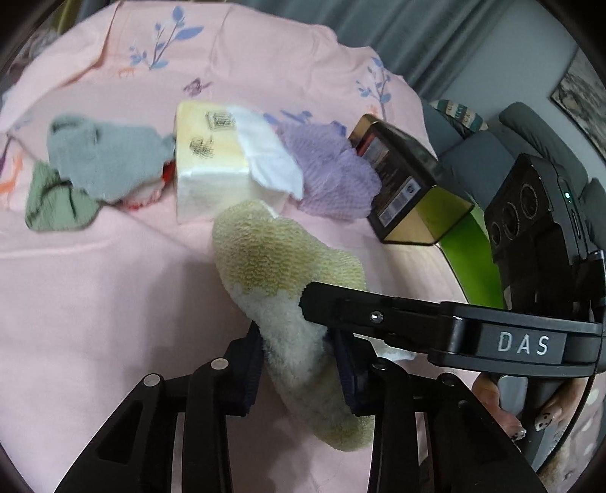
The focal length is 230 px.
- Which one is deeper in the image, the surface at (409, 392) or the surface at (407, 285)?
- The surface at (407, 285)
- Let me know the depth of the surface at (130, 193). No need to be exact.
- 5 inches
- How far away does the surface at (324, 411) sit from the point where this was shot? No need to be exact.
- 4 inches
